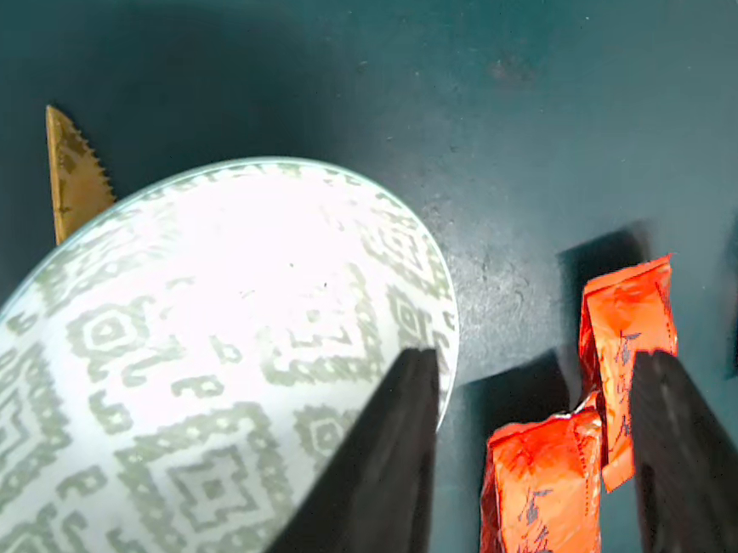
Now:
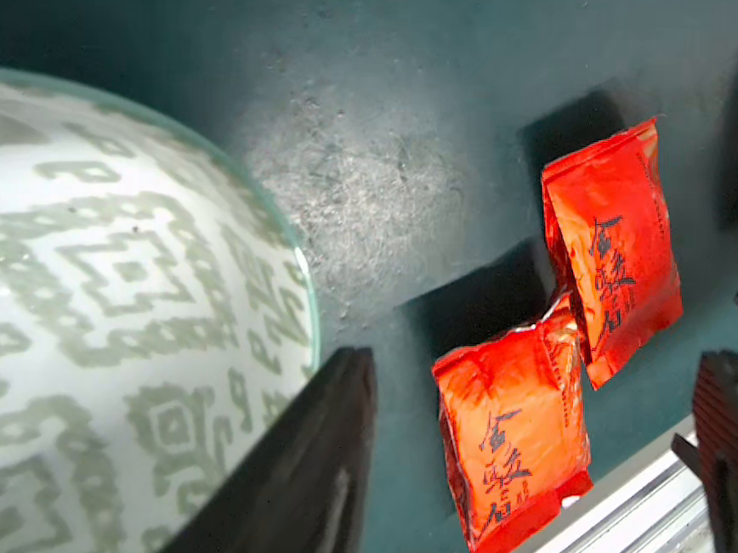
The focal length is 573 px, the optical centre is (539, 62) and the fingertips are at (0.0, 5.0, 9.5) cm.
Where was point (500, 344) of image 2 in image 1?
[541, 427]
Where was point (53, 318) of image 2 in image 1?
[260, 343]
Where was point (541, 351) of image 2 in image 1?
[571, 441]
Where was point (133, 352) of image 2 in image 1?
[303, 378]
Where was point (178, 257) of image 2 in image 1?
[348, 309]
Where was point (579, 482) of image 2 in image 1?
out of view
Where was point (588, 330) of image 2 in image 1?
[608, 430]
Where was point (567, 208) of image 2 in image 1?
[600, 320]
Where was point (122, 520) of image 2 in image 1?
[291, 499]
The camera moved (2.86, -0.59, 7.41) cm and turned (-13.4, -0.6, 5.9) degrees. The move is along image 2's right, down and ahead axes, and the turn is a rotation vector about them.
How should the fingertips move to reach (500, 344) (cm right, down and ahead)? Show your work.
Same point in image 1: (541, 427)
Lens distortion: small, but non-square pixels can throw off triangulation
Depth by eye ≈ 19.8 cm
Right of the camera ≈ -1.3 cm
Down from the camera ≈ 9.1 cm
From the fingertips = (right, down, depth) − fingertips = (-1.3, 9.1, 19.8) − (0.0, 5.0, 9.5) = (-1.3, 4.1, 10.3) cm
If I closed now, would that point be between the fingertips? no
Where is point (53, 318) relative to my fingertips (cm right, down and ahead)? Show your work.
Same point in image 1: (260, 343)
Lens distortion: small
With the camera's turn undone = (260, 343) rotated by (13.4, 0.6, -5.9) degrees = (312, 214)
Parallax in x = 312 − 53 = 259 px
Pixels from centre = 312 − 539 = -227 px
Depth = (focal length × move right − pixels from centre × move ahead) / parallax = (573 × 2.86 − (-227) × 7.41) / 259 = (1638.78 − (-1682.07)) / 259 = 3320.85 / 259 = 12.8 cm
Right of the camera ≈ -10.9 cm
Down from the camera ≈ 5.4 cm
From the fingertips = (right, down, depth) − fingertips = (-10.9, 5.4, 12.8) − (0.0, 5.0, 9.5) = (-10.9, 0.4, 3.3) cm
If I closed now, would that point be between the fingertips? no
